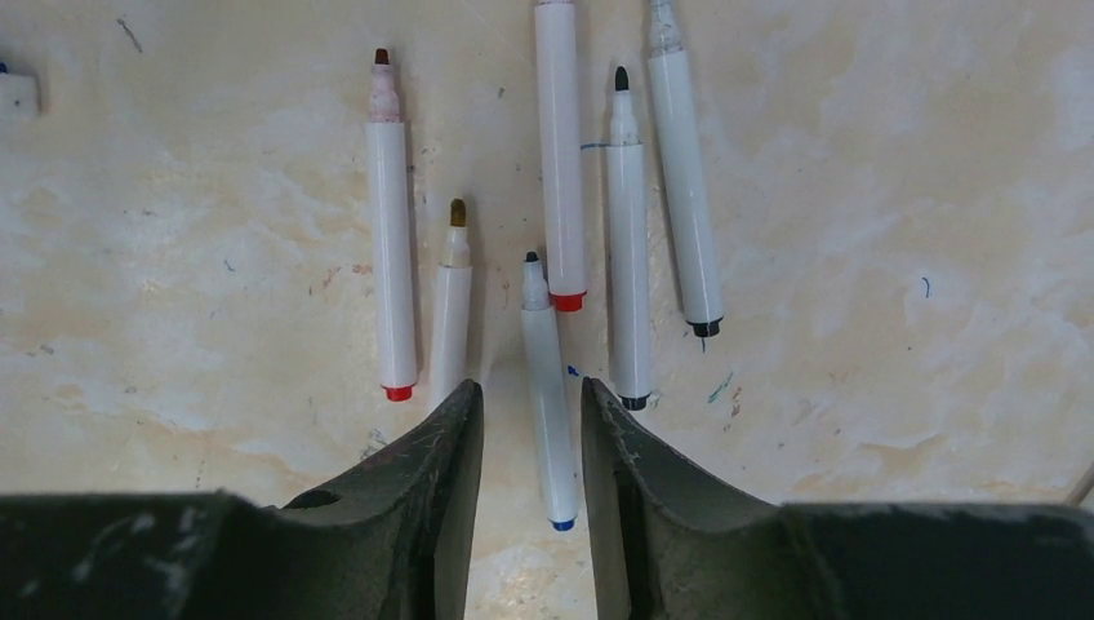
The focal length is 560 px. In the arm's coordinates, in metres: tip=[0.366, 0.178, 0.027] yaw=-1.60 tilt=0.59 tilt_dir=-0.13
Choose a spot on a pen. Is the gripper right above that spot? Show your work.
Pen: pixel (396, 345)
Going straight down, the gripper lands at: (531, 377)
Gap right in the picture ≈ -0.035 m
Gap up in the picture ≈ 0.013 m
Picture right, in the arm's axes = (cos(yaw), sin(yaw)) = (cos(-1.60), sin(-1.60)) = (-0.029, -1.000)
Picture up, in the arm's axes = (-sin(yaw), cos(yaw)) = (1.000, -0.029)
Move = gap right × picture right + gap up × picture up = -0.035 × (-0.029, -1.000) + 0.013 × (1.000, -0.029) = (0.014, 0.035) m
New position = tip + move = (0.366, 0.178) + (0.014, 0.035) = (0.380, 0.213) m
Distance to move = √(0.014² + 0.035²) = 0.038 m
Lined up (within 0.02 m)? 0.038 ≥ 0.02, so no
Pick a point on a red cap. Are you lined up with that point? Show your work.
Red cap: pixel (568, 302)
Going straight down, the gripper lands at: (531, 377)
Gap right in the picture ≈ 0.009 m
Gap up in the picture ≈ 0.023 m
Picture right, in the arm's axes = (cos(yaw), sin(yaw)) = (cos(-1.60), sin(-1.60)) = (-0.029, -1.000)
Picture up, in the arm's axes = (-sin(yaw), cos(yaw)) = (1.000, -0.029)
Move = gap right × picture right + gap up × picture up = 0.009 × (-0.029, -1.000) + 0.023 × (1.000, -0.029) = (0.023, -0.010) m
New position = tip + move = (0.366, 0.178) + (0.023, -0.010) = (0.389, 0.168) m
Distance to move = √(0.023² + (-0.010)²) = 0.025 m
Lined up (within 0.02 m)? 0.025 ≥ 0.02, so no
